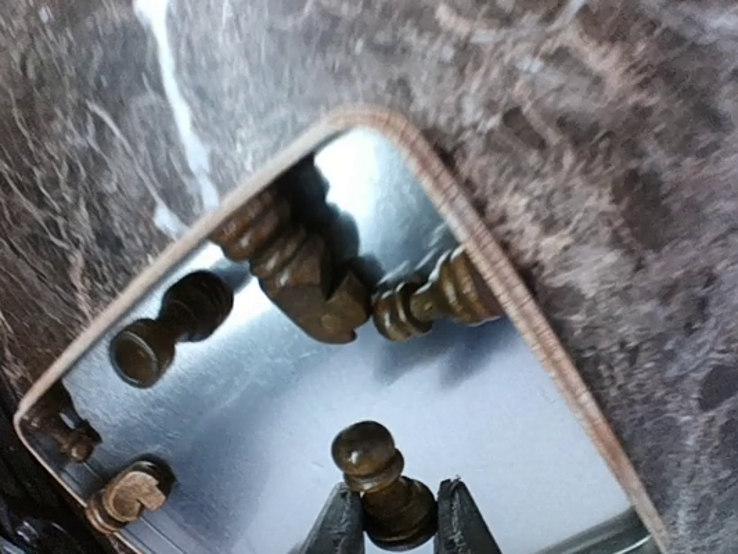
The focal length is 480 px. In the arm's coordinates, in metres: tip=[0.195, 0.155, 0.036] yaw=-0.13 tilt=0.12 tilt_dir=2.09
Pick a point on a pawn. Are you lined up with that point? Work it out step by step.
Pawn: pixel (399, 503)
Going straight down, the gripper lands at: (406, 423)
Error right in the image ≈ 0.001 m
Error up in the image ≈ 0.011 m (measured parallel to the ground, though from here the point appears below the landing spot)
Image right, in the arm's axes = (cos(yaw), sin(yaw)) = (cos(-0.13), sin(-0.13)) = (0.992, -0.130)
Image up, in the arm's axes = (-sin(yaw), cos(yaw)) = (0.130, 0.992)
Move = error right * image right + error up * image up = 0.001 * (0.992, -0.130) + 0.011 * (0.130, 0.992) = (0.002, 0.011) m
Goal = tip + move = (0.195, 0.155) + (0.002, 0.011) = (0.197, 0.166) m
Distance to move = sqrt(0.002^2 + 0.011^2) = 0.011 m
Lined up (within 0.02 m)? 0.011 < 0.02, so yes
